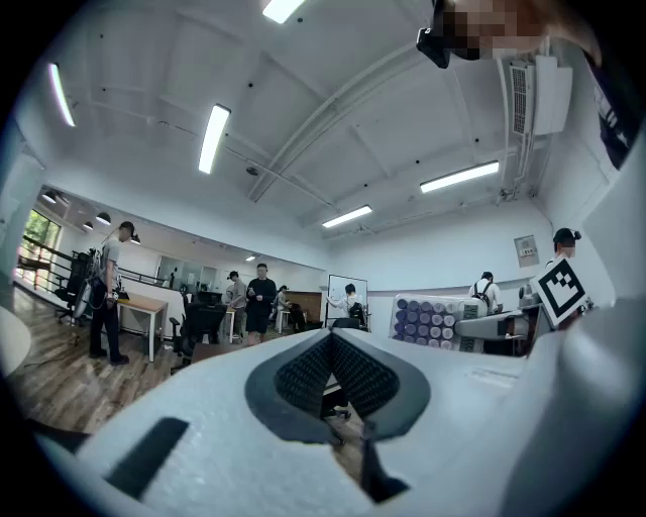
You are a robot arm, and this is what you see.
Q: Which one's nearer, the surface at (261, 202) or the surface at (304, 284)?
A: the surface at (261, 202)
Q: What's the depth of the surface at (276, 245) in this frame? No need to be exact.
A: about 3.8 meters
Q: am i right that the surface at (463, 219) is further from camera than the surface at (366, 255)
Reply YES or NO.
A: NO
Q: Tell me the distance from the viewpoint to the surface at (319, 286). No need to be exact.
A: about 5.0 meters
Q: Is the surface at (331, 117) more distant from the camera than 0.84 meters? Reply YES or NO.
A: YES
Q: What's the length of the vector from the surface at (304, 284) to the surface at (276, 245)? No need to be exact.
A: about 2.4 meters
